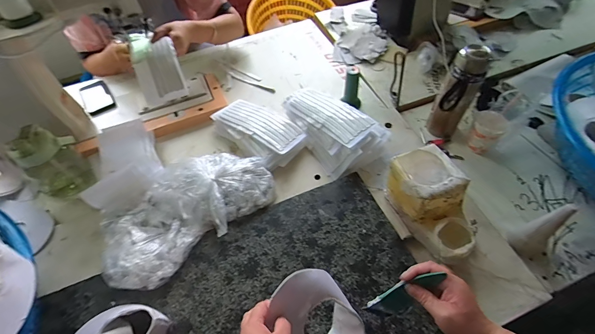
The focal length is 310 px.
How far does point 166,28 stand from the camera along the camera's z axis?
785 mm

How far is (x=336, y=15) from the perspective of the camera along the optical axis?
1142 millimetres

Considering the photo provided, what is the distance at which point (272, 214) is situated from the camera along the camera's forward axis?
0.674 metres

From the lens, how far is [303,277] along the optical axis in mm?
478

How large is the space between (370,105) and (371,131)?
190mm

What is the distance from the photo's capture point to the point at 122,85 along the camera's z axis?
981 millimetres

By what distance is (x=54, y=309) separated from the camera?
58.2 centimetres

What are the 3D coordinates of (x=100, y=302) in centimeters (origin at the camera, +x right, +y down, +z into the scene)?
(-36.8, 25.4, 58.8)

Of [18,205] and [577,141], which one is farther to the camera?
[18,205]

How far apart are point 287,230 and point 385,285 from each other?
21.5 centimetres

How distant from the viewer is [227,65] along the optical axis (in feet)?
3.324

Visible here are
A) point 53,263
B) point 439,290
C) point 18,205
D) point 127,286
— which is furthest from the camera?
point 18,205

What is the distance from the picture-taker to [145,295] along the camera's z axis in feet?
1.923

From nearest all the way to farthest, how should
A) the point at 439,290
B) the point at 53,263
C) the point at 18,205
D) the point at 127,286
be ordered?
the point at 439,290 → the point at 127,286 → the point at 53,263 → the point at 18,205

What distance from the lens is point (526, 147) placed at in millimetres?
764

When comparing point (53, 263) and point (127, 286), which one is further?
point (53, 263)

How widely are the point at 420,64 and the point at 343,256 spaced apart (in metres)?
0.628

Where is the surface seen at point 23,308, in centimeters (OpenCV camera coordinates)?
(-38.8, 20.0, 44.4)

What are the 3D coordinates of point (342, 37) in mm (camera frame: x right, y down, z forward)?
(149, -432, 1047)

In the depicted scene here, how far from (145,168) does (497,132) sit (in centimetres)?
78.5

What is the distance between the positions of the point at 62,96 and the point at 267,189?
585 millimetres

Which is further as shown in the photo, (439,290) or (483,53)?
(483,53)

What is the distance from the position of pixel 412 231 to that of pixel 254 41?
31.42 inches
